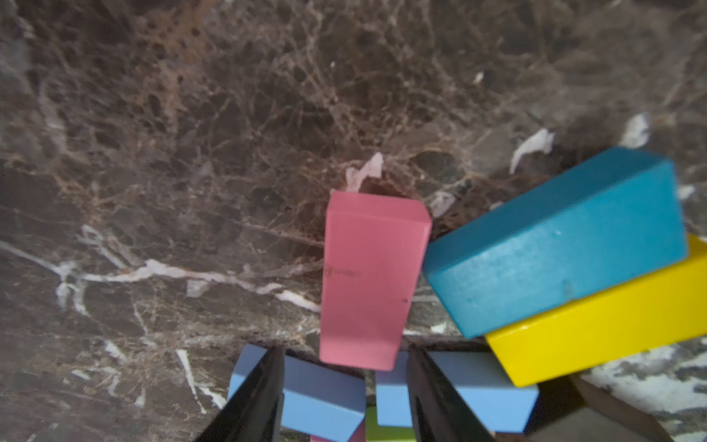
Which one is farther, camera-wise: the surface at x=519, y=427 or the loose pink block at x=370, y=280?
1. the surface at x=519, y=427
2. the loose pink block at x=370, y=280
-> 1
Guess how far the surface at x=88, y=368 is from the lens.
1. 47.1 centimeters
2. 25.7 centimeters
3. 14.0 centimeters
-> 3
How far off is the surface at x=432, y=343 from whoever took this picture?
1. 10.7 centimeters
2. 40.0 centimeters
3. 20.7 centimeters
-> 1
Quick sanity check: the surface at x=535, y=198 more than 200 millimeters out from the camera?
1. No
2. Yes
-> 1
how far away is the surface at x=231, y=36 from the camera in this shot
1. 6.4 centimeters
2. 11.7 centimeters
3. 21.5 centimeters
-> 1
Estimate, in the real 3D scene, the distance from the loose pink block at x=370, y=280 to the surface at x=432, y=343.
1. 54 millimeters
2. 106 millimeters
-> 1
